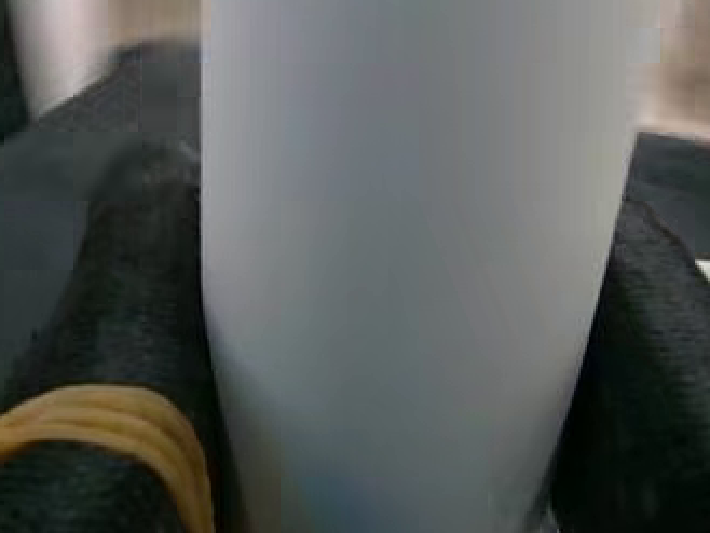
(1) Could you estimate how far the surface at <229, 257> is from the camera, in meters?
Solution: 0.062 meters
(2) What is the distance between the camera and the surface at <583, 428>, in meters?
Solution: 0.070 meters
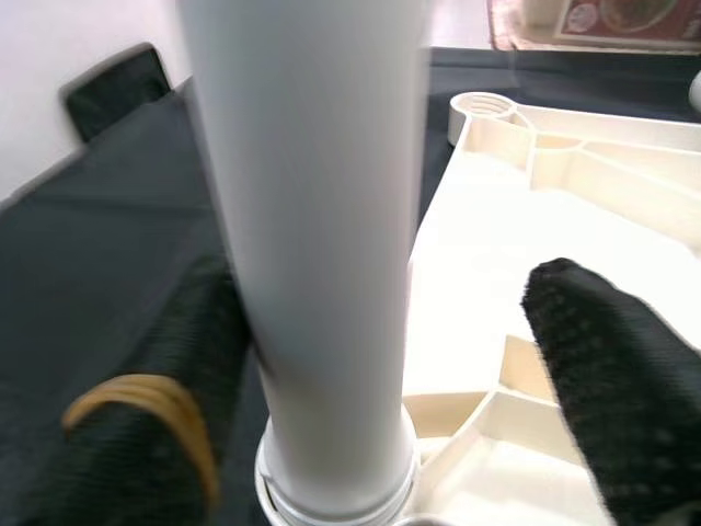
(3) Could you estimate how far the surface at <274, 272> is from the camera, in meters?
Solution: 0.072 meters
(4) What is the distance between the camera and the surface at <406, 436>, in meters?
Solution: 0.108 meters
